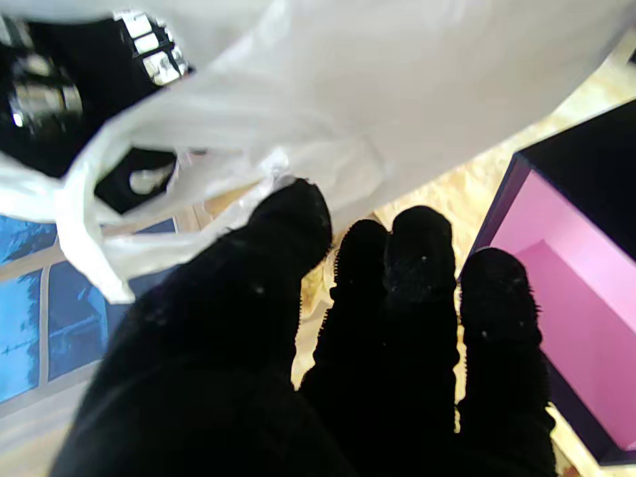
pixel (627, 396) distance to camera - 0.215m.
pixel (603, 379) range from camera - 0.222m.
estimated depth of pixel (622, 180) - 0.147m.
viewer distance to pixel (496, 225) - 0.212m.
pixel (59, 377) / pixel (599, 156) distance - 0.639m.
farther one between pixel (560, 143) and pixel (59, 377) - Pixel (59, 377).
